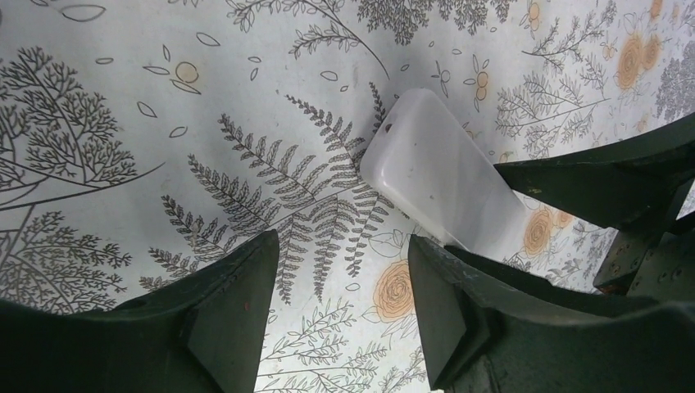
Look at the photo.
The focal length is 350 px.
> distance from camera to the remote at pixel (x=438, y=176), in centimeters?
around 18.3 cm
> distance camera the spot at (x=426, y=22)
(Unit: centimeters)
around 17.7 cm
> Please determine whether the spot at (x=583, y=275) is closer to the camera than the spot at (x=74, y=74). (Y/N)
N
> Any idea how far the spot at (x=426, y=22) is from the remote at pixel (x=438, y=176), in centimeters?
around 7.8 cm
